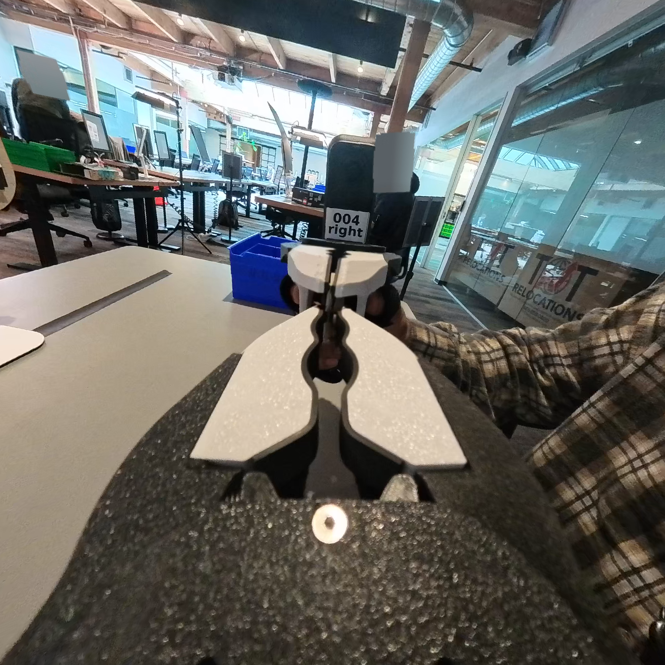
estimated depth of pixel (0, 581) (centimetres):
16.2
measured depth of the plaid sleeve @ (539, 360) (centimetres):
35.5
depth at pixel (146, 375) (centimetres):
33.1
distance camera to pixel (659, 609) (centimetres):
22.5
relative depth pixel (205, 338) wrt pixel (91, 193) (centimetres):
-144.3
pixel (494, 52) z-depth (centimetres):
390.6
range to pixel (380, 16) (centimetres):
316.0
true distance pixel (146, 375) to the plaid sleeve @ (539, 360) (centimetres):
48.6
